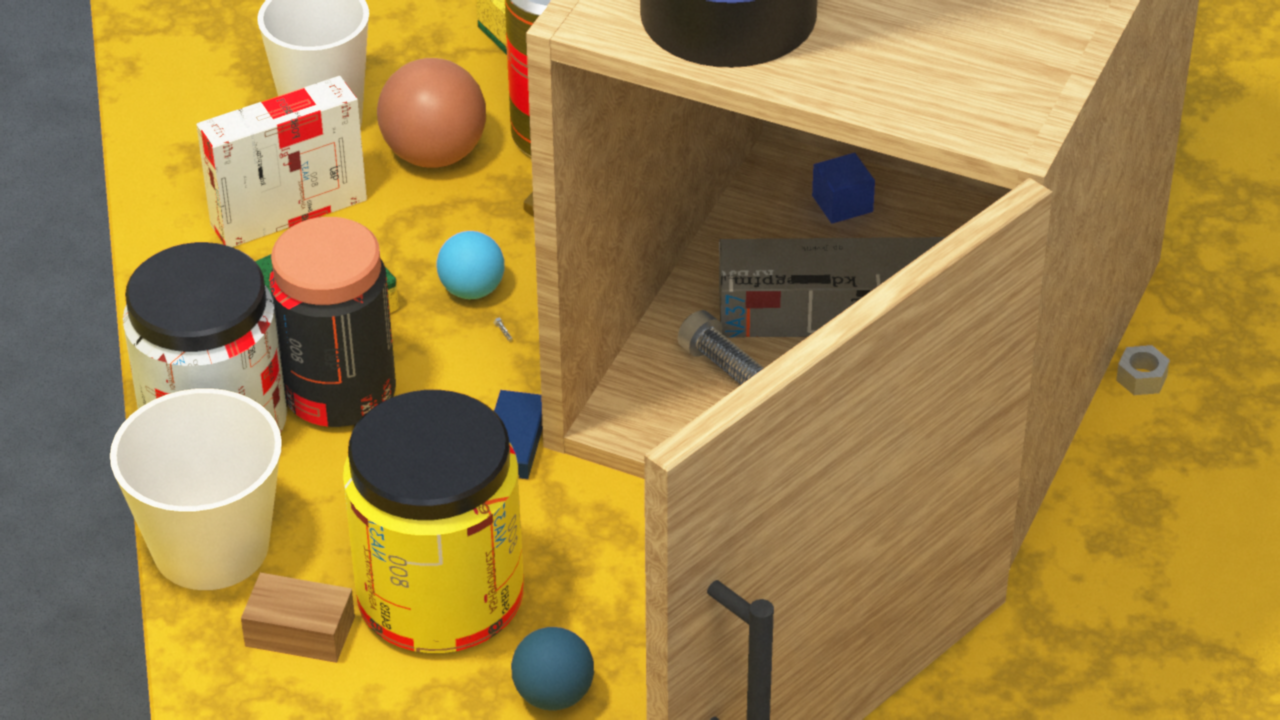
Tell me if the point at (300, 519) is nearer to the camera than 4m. Yes.
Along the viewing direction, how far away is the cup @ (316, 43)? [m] 1.91m.
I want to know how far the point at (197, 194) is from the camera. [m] 1.88m.
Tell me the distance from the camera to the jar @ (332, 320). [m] 1.67m.
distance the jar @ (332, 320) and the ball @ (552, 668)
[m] 0.24m.
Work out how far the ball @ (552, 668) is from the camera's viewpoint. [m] 1.56m.
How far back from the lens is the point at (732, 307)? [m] 1.75m.
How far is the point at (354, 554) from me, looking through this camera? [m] 1.60m.
